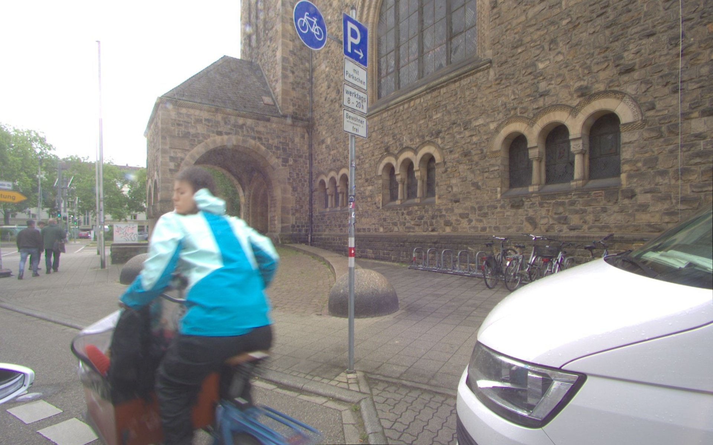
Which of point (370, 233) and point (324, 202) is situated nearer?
point (370, 233)

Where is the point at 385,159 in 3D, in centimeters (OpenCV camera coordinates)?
(111, -264, 1427)

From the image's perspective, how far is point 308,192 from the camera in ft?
63.3

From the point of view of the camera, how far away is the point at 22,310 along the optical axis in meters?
7.17

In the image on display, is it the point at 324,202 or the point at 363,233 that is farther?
the point at 324,202

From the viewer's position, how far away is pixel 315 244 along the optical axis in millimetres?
18764

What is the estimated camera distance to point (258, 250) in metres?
1.77

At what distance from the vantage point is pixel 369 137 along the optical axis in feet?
12.7

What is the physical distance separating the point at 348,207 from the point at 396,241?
13.6ft

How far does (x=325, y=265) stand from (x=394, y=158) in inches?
188

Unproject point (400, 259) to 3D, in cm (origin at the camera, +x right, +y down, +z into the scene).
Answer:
(159, 107, 1329)

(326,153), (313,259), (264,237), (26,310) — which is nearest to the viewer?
(264,237)

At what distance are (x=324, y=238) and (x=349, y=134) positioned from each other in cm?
1454

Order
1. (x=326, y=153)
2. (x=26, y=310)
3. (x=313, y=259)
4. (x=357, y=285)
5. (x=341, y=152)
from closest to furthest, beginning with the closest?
(x=357, y=285) → (x=26, y=310) → (x=313, y=259) → (x=341, y=152) → (x=326, y=153)

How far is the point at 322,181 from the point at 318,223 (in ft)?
6.84

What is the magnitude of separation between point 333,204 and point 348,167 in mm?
2466

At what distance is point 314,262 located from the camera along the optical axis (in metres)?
13.1

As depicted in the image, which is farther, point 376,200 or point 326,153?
point 326,153

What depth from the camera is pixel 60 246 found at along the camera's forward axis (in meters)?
12.3

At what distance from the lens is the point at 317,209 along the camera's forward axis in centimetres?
1888

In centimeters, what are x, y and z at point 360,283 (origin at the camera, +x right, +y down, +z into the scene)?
(5, 90, 625)

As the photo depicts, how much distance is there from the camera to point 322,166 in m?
18.6

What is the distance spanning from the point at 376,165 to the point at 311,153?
18.5 ft
